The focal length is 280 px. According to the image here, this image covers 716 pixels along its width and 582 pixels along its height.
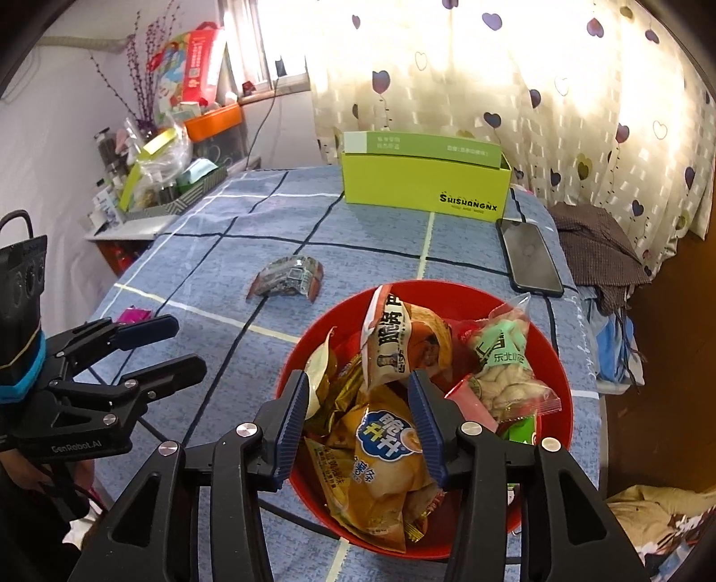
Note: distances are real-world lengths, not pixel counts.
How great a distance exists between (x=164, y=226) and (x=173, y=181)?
147mm

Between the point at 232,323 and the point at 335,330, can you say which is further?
the point at 232,323

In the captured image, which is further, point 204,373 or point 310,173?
point 310,173

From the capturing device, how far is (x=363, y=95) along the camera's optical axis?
0.553 metres

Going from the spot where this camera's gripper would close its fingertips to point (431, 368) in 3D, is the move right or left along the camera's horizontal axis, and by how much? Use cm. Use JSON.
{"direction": "right", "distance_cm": 4.9}

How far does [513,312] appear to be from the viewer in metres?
0.185

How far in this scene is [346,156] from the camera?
1.299 ft

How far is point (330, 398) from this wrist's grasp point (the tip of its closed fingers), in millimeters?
77

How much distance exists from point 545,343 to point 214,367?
314 millimetres

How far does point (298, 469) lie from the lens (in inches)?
6.35

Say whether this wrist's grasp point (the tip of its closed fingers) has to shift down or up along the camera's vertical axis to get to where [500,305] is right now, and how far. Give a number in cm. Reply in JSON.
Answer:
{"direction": "up", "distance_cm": 3.5}

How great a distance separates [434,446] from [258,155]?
102.2cm

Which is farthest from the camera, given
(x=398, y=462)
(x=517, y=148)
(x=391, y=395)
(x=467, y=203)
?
(x=517, y=148)

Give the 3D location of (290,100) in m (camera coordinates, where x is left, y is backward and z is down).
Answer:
(0.206, -0.664, -0.630)

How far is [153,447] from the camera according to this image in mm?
193

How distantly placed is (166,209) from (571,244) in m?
0.980

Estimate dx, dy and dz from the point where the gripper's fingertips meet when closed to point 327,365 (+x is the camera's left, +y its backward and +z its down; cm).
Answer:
(2.1, -5.1, 0.5)

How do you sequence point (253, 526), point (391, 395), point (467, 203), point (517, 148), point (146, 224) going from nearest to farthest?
point (253, 526) → point (391, 395) → point (467, 203) → point (517, 148) → point (146, 224)

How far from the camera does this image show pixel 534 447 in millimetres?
67

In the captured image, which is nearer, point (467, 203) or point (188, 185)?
point (467, 203)

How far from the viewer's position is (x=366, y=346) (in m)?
0.179

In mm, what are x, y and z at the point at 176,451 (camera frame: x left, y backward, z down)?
(54, -61, 44)

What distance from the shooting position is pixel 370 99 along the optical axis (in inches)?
21.84

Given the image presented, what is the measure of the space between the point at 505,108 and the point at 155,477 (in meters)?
0.765

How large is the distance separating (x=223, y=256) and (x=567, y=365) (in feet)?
1.568

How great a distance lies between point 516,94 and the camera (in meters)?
0.415

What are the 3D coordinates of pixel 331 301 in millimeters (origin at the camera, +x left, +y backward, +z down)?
(28, -305, -3)
